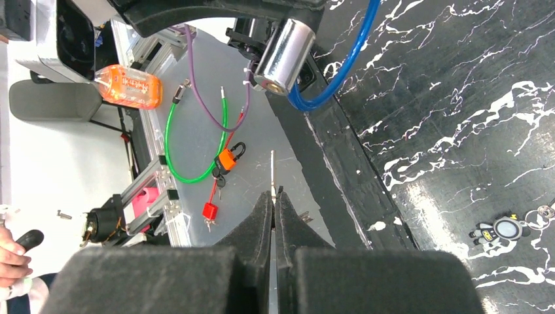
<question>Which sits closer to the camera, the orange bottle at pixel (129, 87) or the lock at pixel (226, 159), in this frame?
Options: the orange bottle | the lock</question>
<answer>the lock</answer>
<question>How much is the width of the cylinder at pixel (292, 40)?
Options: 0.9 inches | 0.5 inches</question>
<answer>0.9 inches</answer>
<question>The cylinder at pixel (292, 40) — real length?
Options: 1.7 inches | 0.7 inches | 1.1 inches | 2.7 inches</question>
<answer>1.7 inches</answer>
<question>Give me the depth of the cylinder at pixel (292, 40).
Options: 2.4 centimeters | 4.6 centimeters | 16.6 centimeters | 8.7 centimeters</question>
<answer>16.6 centimeters</answer>
